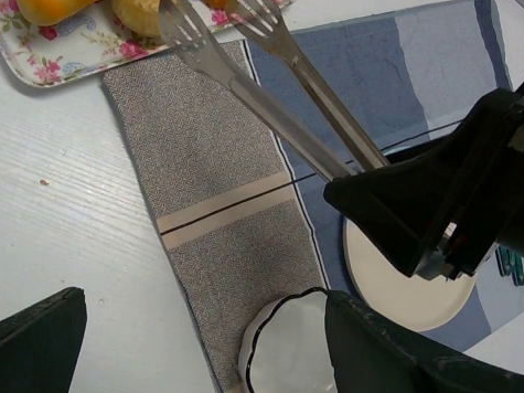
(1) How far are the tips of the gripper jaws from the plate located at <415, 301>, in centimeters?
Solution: 41 centimeters
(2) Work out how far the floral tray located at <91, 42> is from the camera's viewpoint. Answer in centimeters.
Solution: 36 centimeters
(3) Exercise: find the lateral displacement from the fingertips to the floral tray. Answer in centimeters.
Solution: 10 centimeters to the left
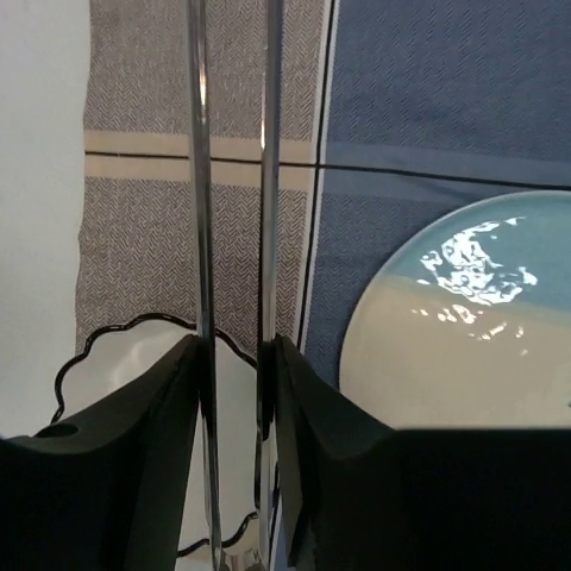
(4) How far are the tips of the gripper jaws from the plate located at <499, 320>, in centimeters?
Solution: 18 centimeters
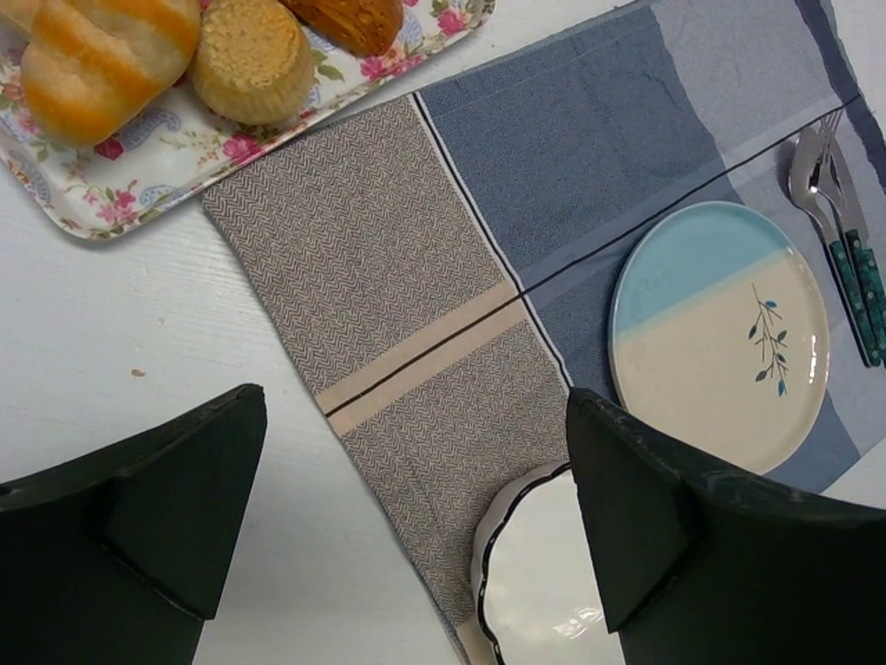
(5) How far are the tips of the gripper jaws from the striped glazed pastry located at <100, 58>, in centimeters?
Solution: 22 centimeters
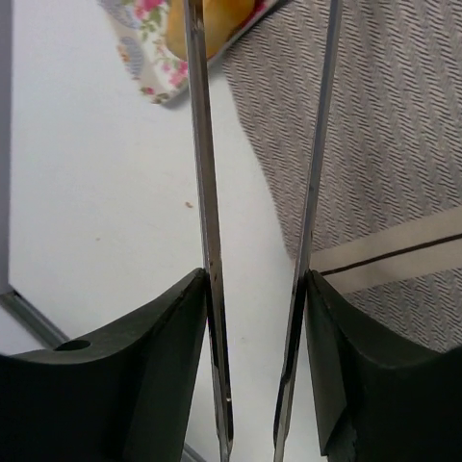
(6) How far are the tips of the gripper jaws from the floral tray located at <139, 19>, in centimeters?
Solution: 22 centimeters
